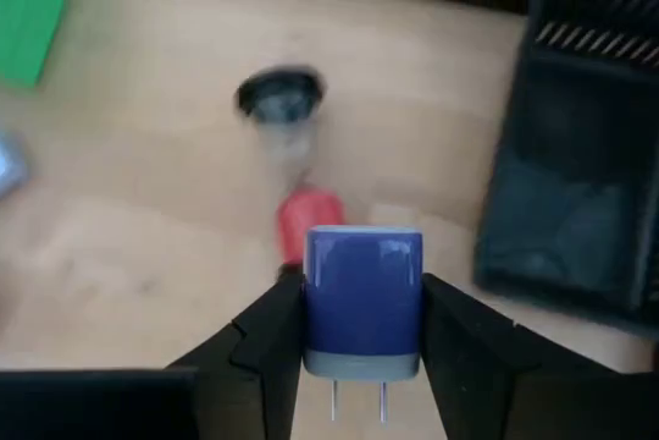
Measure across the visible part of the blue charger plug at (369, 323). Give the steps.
True size: about 2.6 cm
Edges: (308, 323), (420, 323)
Size in pixels = 420 - 308 = 112 px
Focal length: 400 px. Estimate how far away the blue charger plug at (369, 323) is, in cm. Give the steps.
Depth = focal length * true size / size in pixels = 400 * 2.6 / 112 = 9.3 cm
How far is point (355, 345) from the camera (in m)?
0.092
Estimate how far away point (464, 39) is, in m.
0.227
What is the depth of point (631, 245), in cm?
20.3
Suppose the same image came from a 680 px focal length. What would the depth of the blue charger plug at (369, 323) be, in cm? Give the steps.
Depth = focal length * true size / size in pixels = 680 * 2.6 / 112 = 15.8 cm
